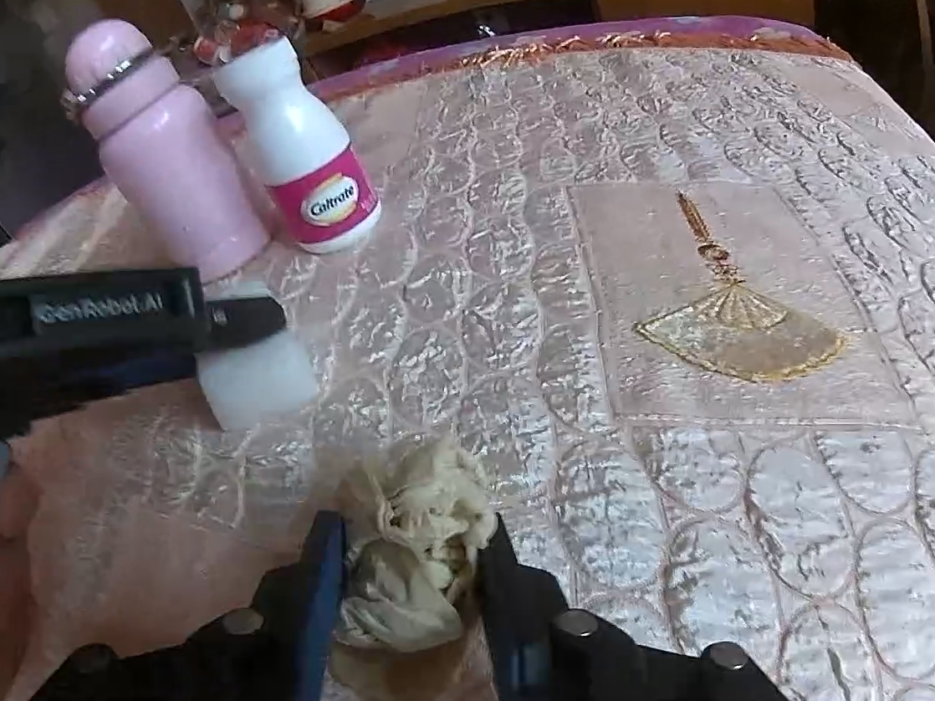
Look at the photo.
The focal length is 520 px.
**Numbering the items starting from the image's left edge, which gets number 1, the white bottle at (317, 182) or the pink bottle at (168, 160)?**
the pink bottle

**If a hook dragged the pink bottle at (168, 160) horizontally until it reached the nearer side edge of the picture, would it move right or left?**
left

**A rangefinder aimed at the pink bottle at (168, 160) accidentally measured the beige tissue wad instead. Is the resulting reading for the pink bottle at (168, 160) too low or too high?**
too low

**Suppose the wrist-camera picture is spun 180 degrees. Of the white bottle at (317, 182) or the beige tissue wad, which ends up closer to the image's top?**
the beige tissue wad

